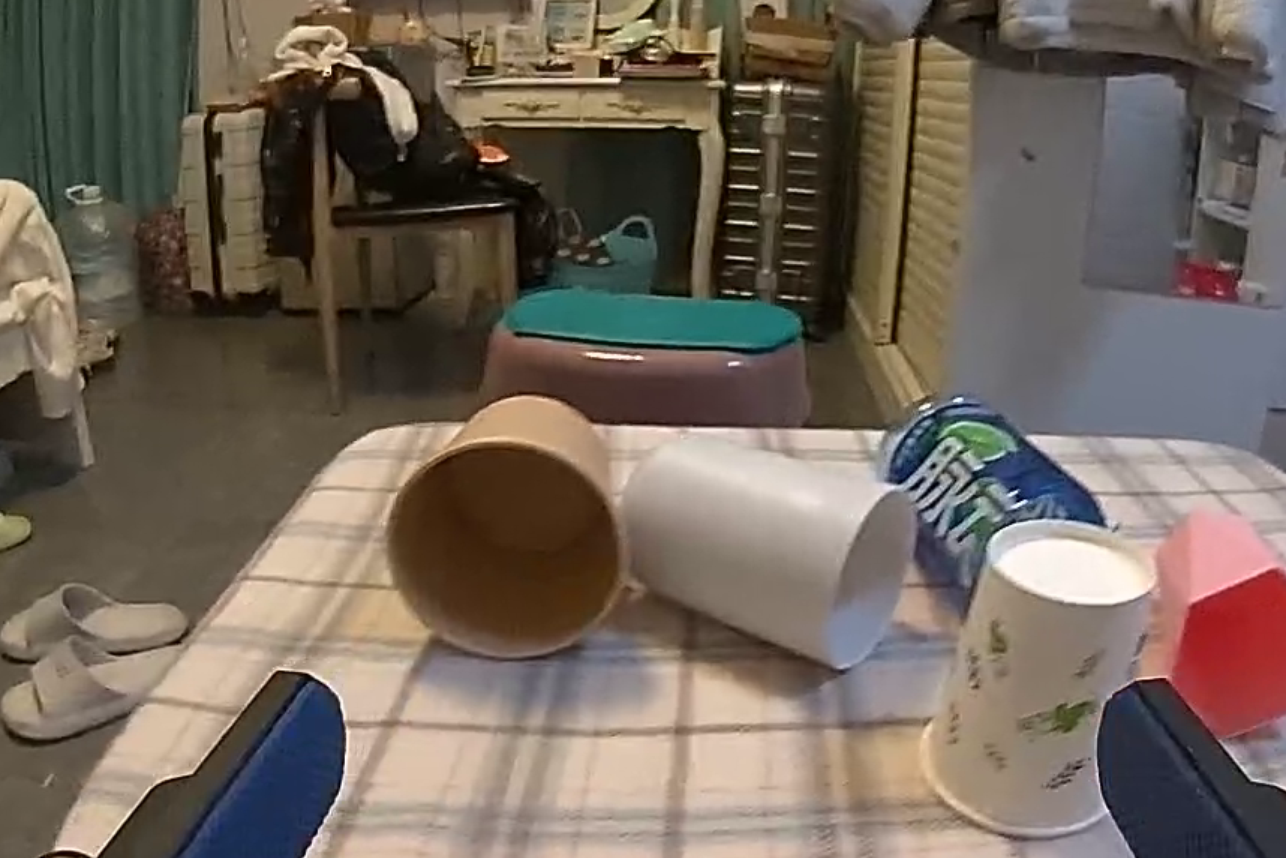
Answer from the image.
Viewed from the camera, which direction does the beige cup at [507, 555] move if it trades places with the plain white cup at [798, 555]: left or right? right
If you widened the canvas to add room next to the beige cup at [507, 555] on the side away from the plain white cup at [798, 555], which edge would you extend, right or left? left
